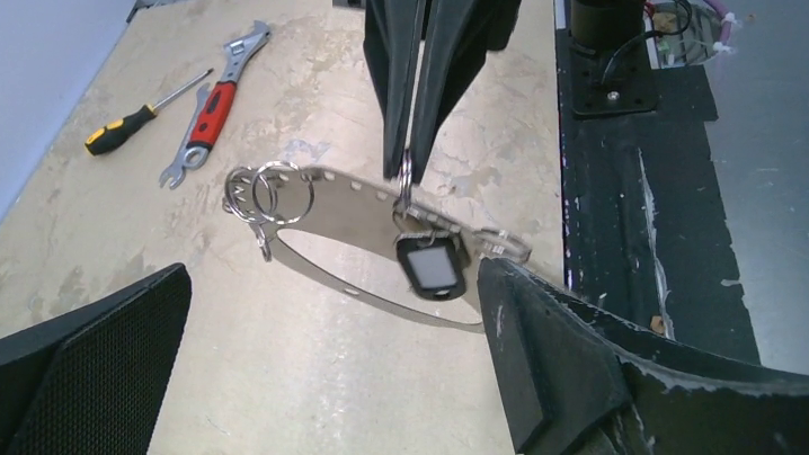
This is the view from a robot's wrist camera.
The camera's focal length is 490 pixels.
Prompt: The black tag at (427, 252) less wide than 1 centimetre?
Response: No

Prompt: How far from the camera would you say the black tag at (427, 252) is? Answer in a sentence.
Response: That's 16.7 centimetres.

